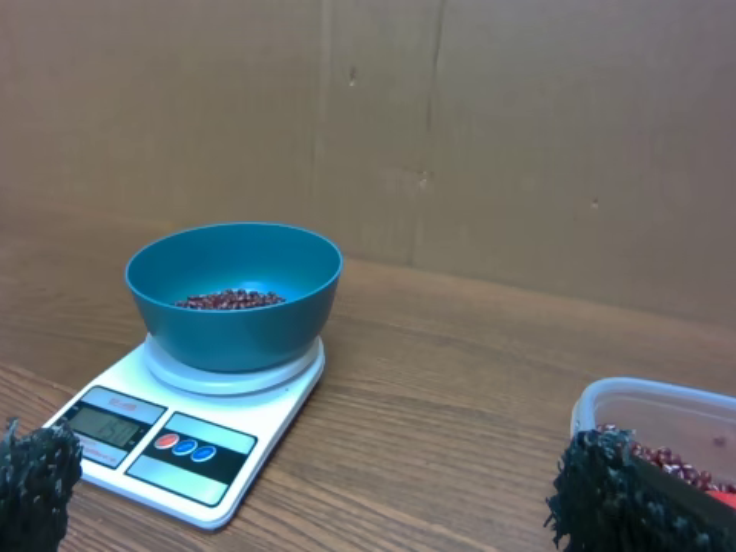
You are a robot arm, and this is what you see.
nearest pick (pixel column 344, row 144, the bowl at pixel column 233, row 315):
The bowl at pixel column 233, row 315.
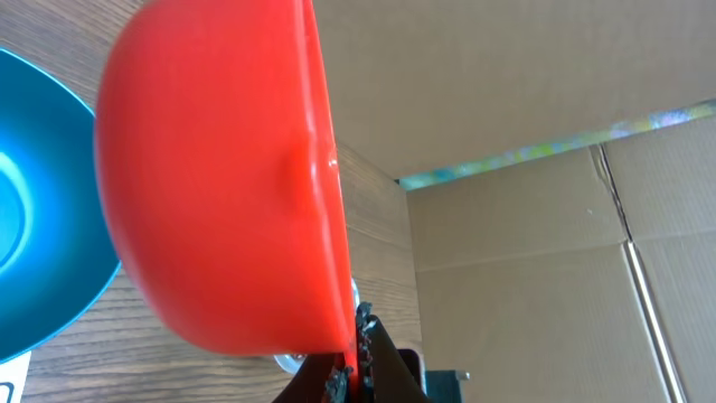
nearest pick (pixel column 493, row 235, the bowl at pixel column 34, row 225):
The bowl at pixel column 34, row 225.
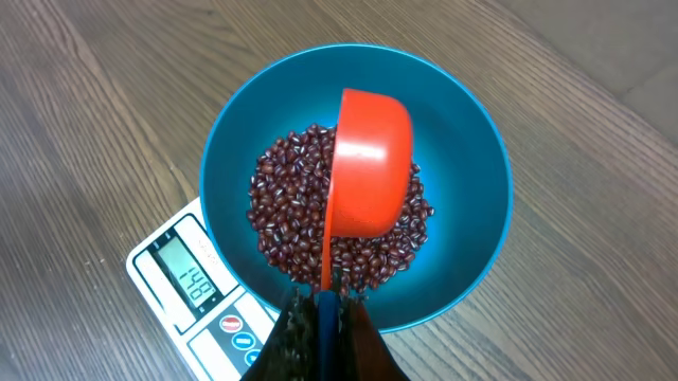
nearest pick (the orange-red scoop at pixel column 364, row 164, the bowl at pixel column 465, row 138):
The orange-red scoop.
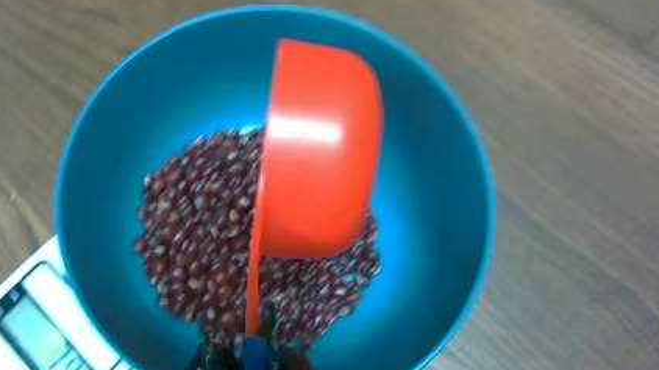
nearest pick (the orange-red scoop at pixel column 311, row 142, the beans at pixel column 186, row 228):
The orange-red scoop.
